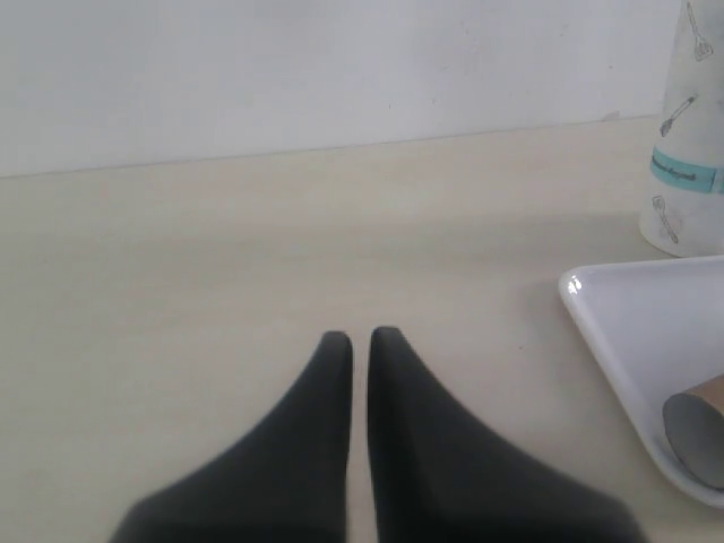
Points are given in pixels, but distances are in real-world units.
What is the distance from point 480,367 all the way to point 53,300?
32.4 centimetres

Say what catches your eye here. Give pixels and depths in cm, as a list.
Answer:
- tray [632,339]: 35.5 cm

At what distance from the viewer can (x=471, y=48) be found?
23.75 inches

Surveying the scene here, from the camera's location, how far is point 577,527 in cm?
5.1

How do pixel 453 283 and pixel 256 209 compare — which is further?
pixel 256 209

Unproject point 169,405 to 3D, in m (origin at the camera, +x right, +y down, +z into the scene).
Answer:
(-0.114, 0.095, 0.335)

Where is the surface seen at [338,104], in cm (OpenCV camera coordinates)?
(-2.4, -15.8, 62.3)

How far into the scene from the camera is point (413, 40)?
1.940 feet

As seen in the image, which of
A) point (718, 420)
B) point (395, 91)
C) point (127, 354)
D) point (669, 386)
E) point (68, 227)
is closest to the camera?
point (718, 420)

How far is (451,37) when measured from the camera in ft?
1.95

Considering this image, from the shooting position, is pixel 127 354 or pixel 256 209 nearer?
pixel 127 354

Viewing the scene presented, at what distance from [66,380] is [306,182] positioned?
300mm

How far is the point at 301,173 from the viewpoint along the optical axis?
1.970 ft

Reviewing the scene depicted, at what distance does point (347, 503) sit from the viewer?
0.28 m

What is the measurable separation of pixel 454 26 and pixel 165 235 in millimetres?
362

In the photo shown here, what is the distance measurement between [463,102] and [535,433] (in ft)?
1.41

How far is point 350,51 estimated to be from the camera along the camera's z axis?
59.0 centimetres

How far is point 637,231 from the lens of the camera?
0.46 m
